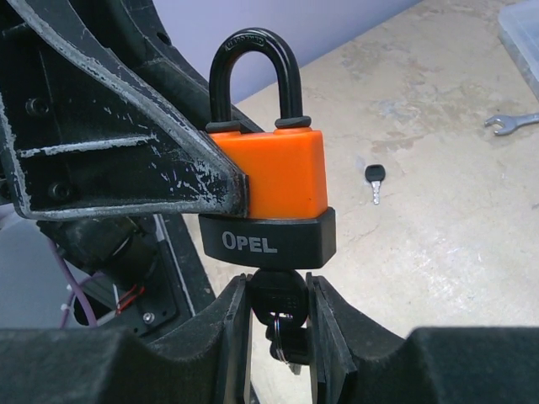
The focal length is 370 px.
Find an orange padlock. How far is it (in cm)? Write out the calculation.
Position in the image: (283, 239)
Opposite edges: (267, 30), (267, 267)
Apparent span = 267 - 30 = 237 px
True span ≈ 7.0 cm
Depth = focal length × true span / apparent span = 370 × 7.0 / 237 = 10.9 cm
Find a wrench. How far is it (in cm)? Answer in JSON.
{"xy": [511, 122], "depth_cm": 48.0}
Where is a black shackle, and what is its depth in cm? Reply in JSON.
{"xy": [253, 39], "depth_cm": 10.6}
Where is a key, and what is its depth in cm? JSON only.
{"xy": [375, 172], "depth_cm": 49.5}
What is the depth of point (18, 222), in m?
0.652
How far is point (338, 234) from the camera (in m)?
0.459
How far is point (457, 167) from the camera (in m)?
0.468
